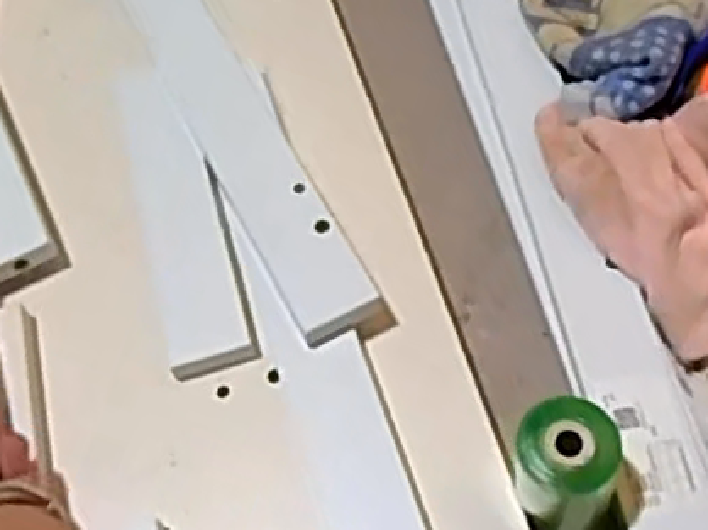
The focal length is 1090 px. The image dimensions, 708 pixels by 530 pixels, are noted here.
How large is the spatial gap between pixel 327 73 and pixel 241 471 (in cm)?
29.3

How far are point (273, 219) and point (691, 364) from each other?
0.258 m

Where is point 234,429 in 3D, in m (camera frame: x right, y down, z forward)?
(-0.067, 0.092, 0.621)

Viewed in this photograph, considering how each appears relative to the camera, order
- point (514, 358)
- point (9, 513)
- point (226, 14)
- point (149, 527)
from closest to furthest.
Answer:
point (9, 513) → point (149, 527) → point (514, 358) → point (226, 14)

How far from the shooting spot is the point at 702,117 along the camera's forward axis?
664mm

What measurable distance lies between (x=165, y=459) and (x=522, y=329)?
0.229m

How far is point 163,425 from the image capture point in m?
0.623

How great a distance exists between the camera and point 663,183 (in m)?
0.633

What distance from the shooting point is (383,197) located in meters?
0.700

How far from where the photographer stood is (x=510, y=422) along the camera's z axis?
0.648m

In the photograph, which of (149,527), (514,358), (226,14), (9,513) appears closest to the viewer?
(9,513)

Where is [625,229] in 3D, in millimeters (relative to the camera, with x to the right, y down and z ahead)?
(157, -21, 633)

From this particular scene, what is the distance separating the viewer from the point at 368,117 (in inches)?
29.23

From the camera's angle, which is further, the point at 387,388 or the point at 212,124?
the point at 212,124

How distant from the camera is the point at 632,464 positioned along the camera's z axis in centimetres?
59.0

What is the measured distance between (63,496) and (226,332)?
0.414ft

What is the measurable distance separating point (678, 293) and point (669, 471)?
0.105 metres

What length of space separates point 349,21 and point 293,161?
153 mm

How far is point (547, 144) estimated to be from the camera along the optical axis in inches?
26.72

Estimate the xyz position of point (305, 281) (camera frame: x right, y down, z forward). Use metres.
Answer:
(-0.028, 0.010, 0.638)

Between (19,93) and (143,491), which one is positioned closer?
(143,491)

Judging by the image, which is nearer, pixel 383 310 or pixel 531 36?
pixel 383 310

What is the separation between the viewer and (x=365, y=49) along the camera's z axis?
773 millimetres
